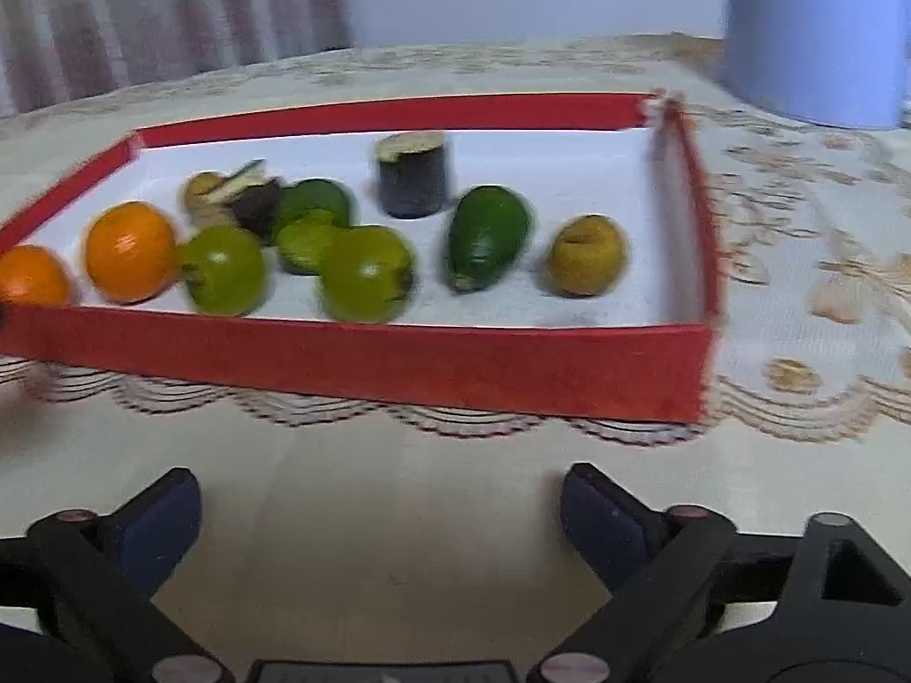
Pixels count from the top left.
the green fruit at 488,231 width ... 2.9 centimetres
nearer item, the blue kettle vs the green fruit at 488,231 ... the green fruit
